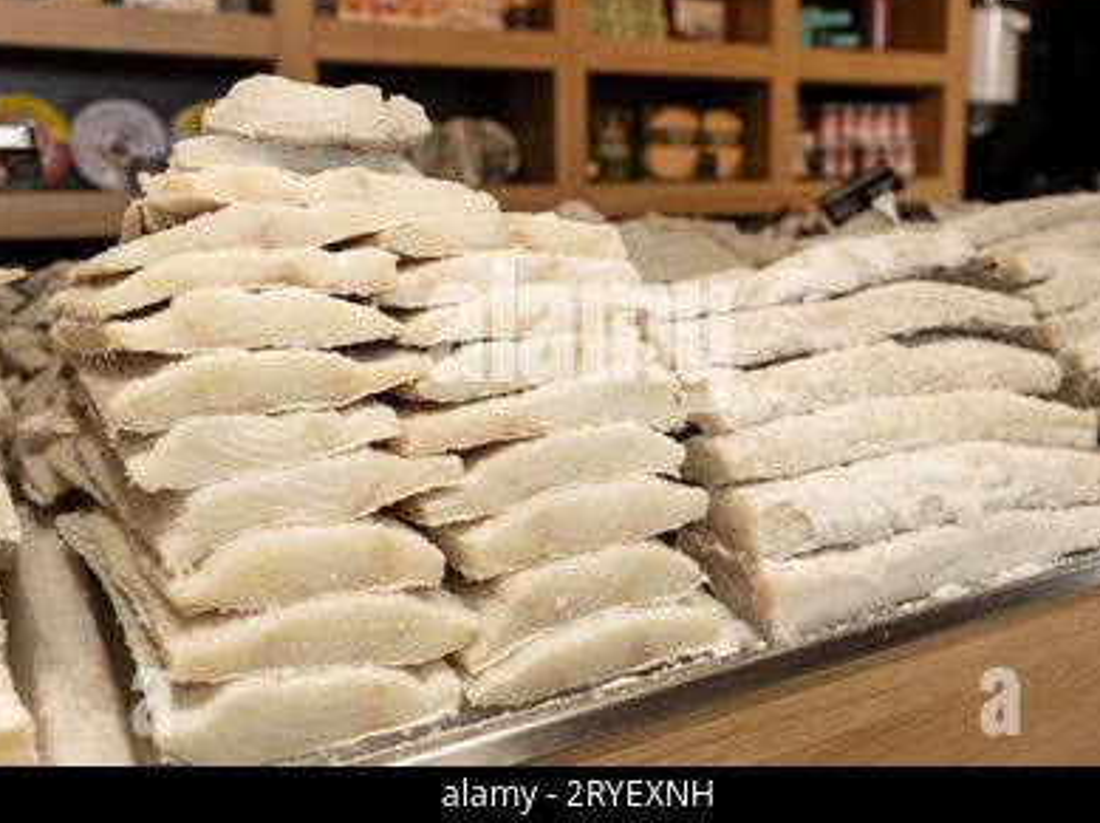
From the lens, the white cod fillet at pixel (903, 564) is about 106 cm away.
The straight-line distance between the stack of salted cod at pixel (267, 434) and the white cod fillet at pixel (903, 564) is 42 cm.
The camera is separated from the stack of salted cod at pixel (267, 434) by 91 cm.
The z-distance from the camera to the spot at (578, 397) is 99 cm.
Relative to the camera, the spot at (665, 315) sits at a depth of 111 cm.
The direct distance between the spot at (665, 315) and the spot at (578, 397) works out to 14 cm.
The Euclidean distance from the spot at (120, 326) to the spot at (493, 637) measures 28 cm.
